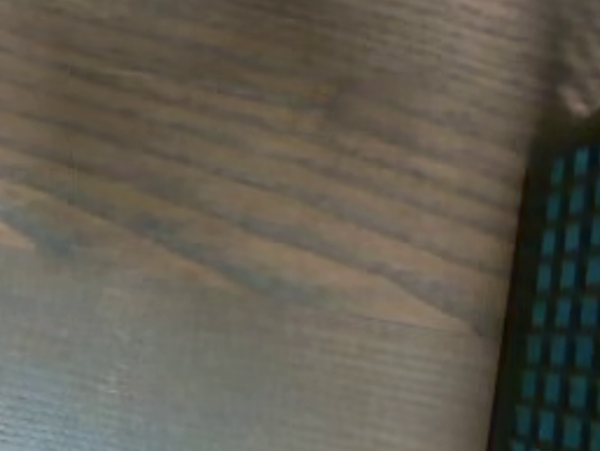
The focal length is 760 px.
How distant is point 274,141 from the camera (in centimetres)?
28.4

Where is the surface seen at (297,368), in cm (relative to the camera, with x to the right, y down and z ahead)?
(-0.2, 5.1, 27.6)

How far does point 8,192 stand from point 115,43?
0.067 meters

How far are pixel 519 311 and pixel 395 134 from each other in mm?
78

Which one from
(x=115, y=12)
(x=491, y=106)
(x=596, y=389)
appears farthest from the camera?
(x=491, y=106)

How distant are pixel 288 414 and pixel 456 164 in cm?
11.1

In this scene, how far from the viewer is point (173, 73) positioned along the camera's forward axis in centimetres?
27.8

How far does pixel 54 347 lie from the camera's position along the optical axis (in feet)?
0.837

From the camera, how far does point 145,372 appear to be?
0.262 metres

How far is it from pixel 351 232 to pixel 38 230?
0.372 feet

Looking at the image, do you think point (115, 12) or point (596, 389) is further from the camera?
point (115, 12)

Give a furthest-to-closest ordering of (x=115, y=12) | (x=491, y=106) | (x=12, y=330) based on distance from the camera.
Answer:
(x=491, y=106), (x=115, y=12), (x=12, y=330)

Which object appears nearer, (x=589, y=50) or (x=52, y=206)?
(x=52, y=206)

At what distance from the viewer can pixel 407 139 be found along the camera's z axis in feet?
0.974

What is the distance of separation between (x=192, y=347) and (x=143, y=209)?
0.052 meters

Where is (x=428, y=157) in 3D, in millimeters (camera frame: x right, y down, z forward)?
(45, -24, 298)

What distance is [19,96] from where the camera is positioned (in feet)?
0.863

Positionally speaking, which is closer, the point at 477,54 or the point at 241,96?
the point at 241,96

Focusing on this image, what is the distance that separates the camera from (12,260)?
0.837 ft

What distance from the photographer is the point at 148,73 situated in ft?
0.905

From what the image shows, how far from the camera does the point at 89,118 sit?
0.881ft

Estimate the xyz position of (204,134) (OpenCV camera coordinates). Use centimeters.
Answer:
(-3.6, -3.3, 27.8)
